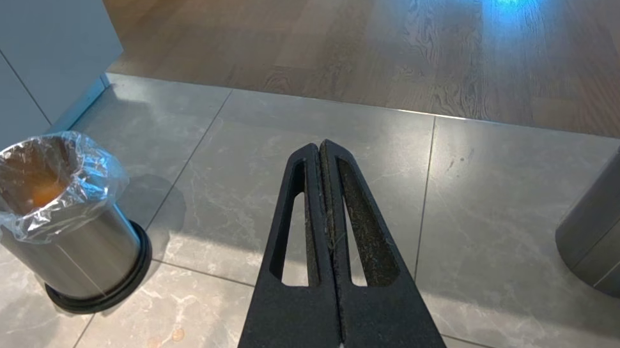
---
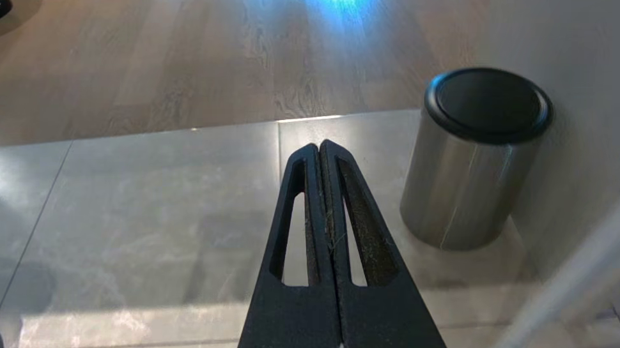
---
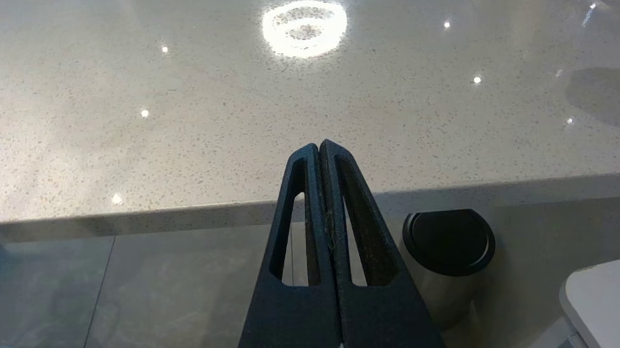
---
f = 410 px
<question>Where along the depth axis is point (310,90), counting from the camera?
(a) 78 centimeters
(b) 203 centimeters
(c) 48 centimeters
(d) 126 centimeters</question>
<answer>c</answer>
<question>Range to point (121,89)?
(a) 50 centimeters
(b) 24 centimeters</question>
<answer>a</answer>
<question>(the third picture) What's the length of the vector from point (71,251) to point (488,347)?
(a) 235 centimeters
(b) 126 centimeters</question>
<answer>b</answer>
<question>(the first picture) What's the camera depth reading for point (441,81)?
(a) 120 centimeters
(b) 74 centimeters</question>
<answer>a</answer>
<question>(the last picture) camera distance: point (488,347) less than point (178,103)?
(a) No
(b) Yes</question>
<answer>a</answer>
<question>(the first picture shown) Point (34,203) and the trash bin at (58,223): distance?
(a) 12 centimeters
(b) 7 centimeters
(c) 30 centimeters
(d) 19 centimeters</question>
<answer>d</answer>
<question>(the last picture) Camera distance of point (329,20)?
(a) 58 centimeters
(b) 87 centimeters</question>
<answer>a</answer>
